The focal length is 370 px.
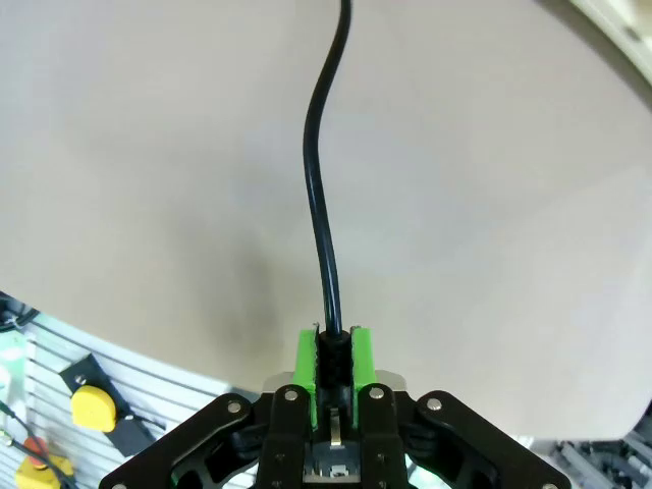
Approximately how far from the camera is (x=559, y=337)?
31.4cm

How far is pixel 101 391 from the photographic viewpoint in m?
0.372

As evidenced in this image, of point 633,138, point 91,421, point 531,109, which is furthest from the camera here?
point 91,421

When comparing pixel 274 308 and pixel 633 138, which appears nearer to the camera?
pixel 274 308

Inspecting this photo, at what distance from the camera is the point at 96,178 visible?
218 mm

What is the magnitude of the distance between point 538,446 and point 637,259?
72.59 inches

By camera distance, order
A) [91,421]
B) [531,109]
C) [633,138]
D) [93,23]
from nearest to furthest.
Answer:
[93,23], [531,109], [633,138], [91,421]

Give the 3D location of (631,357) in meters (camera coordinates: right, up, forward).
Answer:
(0.400, -0.136, 0.353)

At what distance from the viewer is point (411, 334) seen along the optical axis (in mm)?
281

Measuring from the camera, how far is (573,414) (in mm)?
347

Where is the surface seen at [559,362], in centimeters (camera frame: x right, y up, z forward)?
(24.4, -11.3, 32.1)

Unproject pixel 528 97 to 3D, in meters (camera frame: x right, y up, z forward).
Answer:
(0.168, 0.130, 0.256)

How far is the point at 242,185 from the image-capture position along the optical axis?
0.237 metres

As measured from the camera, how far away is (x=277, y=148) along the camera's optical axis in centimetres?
23.6

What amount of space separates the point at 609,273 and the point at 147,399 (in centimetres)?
55.6

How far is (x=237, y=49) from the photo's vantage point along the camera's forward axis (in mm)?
217

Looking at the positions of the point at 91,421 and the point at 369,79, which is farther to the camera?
the point at 91,421

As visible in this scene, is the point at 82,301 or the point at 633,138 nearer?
the point at 82,301

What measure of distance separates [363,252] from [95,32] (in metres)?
0.257

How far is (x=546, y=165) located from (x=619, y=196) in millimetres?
120

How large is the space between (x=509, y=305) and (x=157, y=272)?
28.4 centimetres

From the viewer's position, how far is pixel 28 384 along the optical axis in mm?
365

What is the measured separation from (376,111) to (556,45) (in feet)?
0.643
